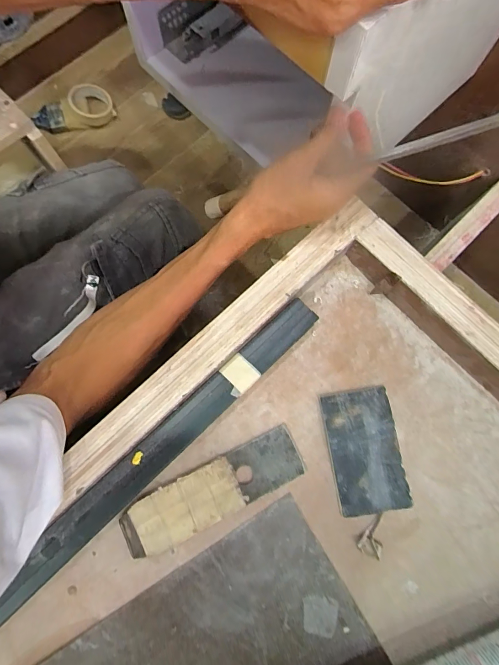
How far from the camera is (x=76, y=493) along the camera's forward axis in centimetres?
28.7

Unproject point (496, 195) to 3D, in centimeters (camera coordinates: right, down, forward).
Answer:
(42.7, -23.8, 59.5)

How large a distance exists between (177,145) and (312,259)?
64.6 centimetres

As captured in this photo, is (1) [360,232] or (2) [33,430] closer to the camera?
(2) [33,430]

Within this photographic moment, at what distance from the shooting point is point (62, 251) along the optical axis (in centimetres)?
39.3

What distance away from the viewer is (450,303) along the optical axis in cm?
33.2

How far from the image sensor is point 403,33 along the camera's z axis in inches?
10.08

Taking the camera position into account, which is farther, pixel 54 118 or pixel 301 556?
pixel 54 118

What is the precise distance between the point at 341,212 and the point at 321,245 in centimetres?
4.3

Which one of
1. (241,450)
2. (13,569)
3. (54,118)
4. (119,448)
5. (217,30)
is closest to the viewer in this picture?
(13,569)

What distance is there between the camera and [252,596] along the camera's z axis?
1.017ft

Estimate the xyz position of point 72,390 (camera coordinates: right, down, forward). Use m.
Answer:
(-0.163, 0.053, 0.318)

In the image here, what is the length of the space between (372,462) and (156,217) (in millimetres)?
360

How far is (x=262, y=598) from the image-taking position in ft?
1.014

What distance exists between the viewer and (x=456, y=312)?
12.99 inches

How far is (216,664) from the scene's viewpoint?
0.983ft

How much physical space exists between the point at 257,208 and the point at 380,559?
34.0cm

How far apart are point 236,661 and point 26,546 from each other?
211 mm

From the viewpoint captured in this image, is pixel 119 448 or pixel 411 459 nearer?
pixel 119 448

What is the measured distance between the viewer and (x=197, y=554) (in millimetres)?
317

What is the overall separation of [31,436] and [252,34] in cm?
58.9

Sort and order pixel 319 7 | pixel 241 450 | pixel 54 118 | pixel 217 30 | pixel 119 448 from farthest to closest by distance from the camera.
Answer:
pixel 54 118, pixel 217 30, pixel 241 450, pixel 119 448, pixel 319 7

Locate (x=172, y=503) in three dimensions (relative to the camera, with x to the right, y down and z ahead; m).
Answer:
(-0.072, 0.158, 0.319)
